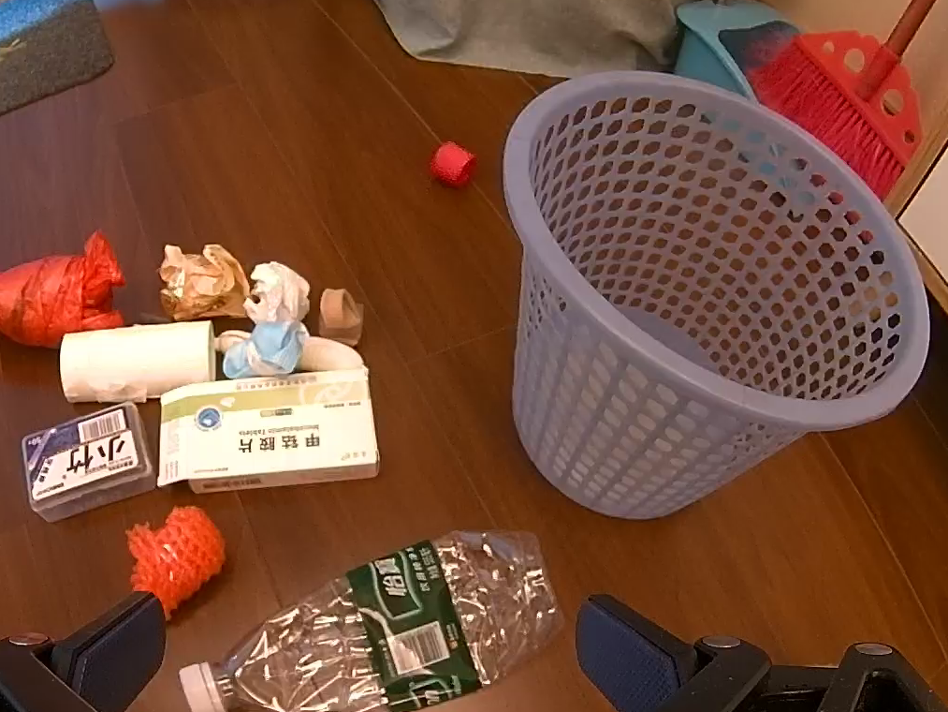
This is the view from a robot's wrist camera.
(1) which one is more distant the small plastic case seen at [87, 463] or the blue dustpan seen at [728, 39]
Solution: the blue dustpan
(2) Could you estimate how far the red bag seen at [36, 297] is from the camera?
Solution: ~47.6 cm
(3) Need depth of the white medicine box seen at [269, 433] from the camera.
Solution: ~46.3 cm
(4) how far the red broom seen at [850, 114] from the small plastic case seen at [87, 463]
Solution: ~81.4 cm
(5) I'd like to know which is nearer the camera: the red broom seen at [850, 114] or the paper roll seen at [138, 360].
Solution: the paper roll
